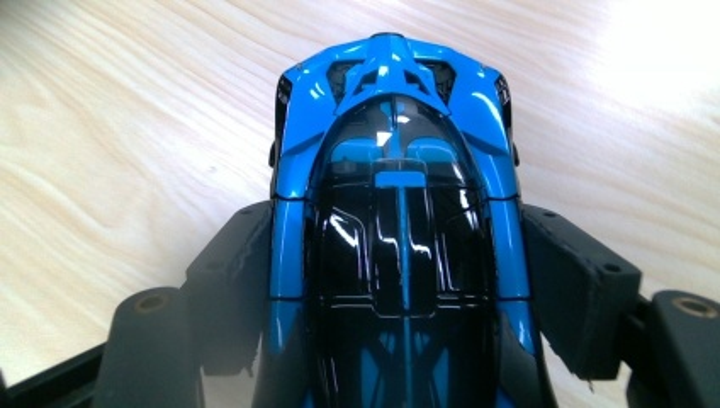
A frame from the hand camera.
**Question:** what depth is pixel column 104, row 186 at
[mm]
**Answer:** That's 176 millimeters.

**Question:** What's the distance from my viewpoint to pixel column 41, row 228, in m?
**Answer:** Estimated at 0.17 meters.

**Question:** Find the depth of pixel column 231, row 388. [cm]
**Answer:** It's 13 centimeters away.

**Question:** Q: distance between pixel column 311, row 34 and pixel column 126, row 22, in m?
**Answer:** Roughly 0.11 meters in a straight line.

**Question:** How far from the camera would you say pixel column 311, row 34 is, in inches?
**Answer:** The camera is 8 inches from pixel column 311, row 34.

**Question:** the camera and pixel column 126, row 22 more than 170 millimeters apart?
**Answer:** Yep.

